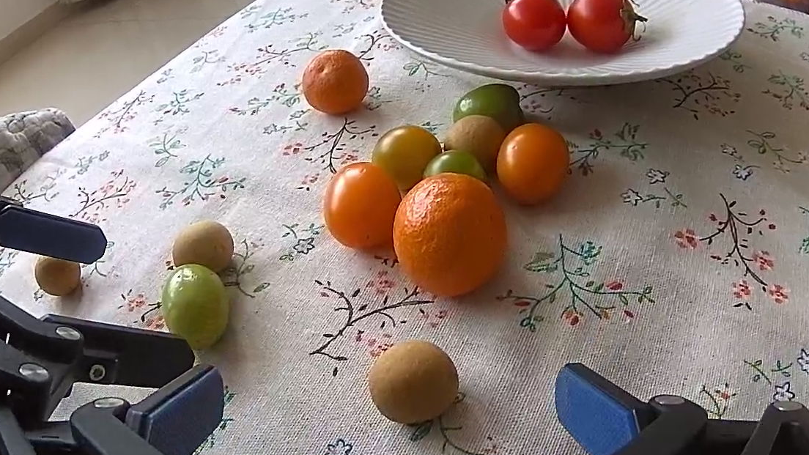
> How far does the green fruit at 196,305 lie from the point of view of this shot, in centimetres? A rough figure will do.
19 centimetres, roughly.
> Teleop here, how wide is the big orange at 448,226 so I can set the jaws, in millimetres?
That'd be about 39 millimetres.
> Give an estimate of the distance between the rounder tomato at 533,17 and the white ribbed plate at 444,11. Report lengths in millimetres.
Straight line: 58 millimetres.
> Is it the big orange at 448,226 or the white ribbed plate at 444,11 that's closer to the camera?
That's the big orange.
